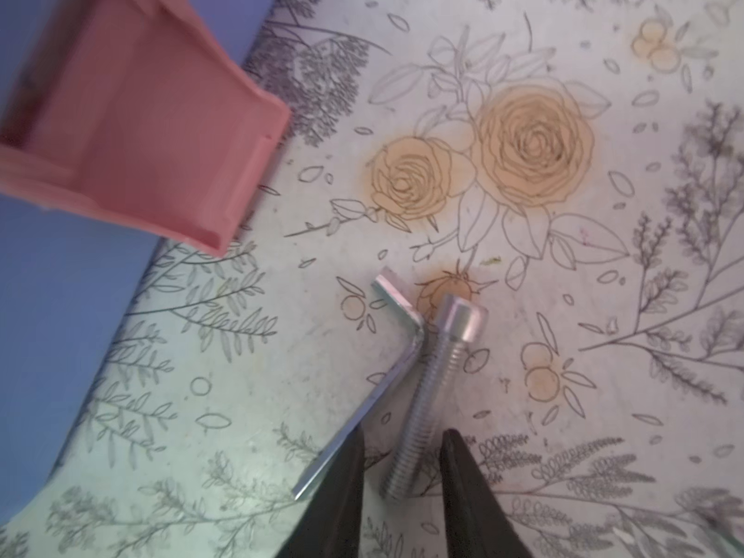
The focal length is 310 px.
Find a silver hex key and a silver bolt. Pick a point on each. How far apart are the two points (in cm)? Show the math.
Silver hex key: pixel (378, 395), depth: about 10.0 cm
Silver bolt: pixel (432, 381), depth: about 9.8 cm
Difference in the image plane: about 1.8 cm
Depth difference = 10.0 - 9.8 = 0.2 cm
Total distance = sqrt(difference in the image plane^2 + depth difference^2) = sqrt(1.8^2 + 0.2^2) = 1.8 cm
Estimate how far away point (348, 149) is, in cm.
10.5
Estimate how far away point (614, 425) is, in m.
0.097
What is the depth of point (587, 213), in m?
0.101
